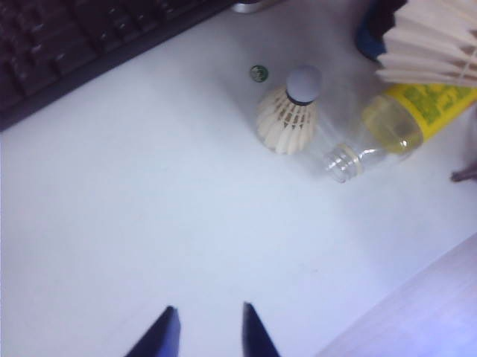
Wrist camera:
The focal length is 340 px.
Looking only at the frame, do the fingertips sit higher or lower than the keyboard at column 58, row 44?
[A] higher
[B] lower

B

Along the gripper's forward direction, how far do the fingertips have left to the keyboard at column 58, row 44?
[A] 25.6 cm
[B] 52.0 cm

A

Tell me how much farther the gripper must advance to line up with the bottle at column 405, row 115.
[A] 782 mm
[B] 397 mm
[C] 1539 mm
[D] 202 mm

D

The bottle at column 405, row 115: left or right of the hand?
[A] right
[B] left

A

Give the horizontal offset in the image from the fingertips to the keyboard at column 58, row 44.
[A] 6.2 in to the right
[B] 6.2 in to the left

B

